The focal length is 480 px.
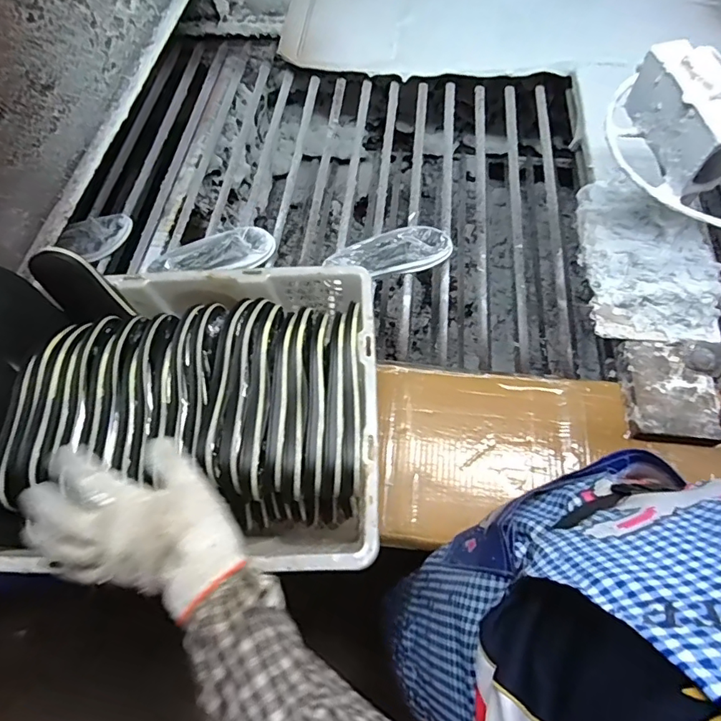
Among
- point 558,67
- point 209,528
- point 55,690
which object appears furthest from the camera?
point 55,690

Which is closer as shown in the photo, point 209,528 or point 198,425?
point 209,528

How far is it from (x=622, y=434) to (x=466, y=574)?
34.0 cm

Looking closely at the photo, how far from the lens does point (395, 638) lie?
0.686 metres

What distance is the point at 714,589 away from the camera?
242mm

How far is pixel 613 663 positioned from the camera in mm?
223

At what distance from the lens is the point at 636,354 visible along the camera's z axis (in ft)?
2.282

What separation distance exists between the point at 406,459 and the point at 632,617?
0.456 m

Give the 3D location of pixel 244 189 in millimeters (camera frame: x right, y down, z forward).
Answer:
(-316, -472, 1263)

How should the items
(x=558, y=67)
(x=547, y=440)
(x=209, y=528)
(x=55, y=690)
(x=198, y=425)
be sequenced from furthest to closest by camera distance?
(x=55, y=690) → (x=558, y=67) → (x=547, y=440) → (x=198, y=425) → (x=209, y=528)

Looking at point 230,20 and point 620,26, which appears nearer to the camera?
point 620,26

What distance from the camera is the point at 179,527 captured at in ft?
1.302

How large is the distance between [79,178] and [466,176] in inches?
42.79

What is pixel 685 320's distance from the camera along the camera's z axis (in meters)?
0.680

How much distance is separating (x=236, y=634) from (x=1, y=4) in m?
0.774

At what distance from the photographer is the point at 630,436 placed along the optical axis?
26.28 inches

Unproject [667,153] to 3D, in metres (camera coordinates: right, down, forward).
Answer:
(0.341, -0.233, 0.519)

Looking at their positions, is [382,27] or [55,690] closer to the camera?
[382,27]

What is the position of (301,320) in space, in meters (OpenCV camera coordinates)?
(-0.075, -0.054, 0.605)

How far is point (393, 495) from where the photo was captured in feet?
2.193

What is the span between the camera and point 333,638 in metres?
1.176

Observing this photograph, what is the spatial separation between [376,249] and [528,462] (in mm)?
438

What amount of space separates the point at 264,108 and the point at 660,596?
1420 mm
